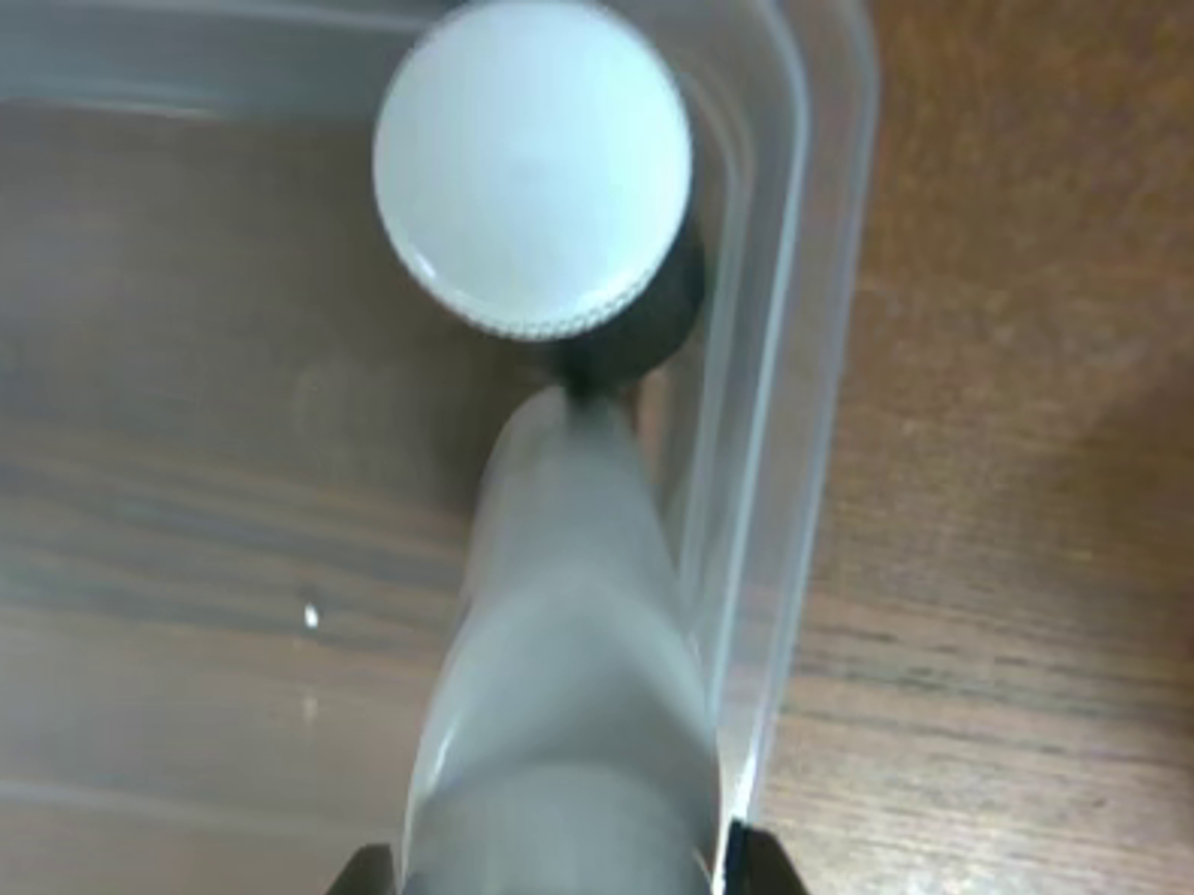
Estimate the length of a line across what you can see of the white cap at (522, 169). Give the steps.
Real size ≈ 2.7 cm
Edge pixels: (376, 169), (690, 169)
Size in pixels = 690 − 376 = 314 px
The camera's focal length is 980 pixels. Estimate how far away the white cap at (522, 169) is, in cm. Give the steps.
Distance = focal length × real size / size in pixels = 980 × 2.7 / 314 = 8.4 cm
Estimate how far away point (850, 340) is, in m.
0.202
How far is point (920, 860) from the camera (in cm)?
22.7
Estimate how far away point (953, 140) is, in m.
0.192
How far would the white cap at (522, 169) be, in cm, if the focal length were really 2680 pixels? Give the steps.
Distance = focal length × real size / size in pixels = 2680 × 2.7 / 314 = 23.0 cm
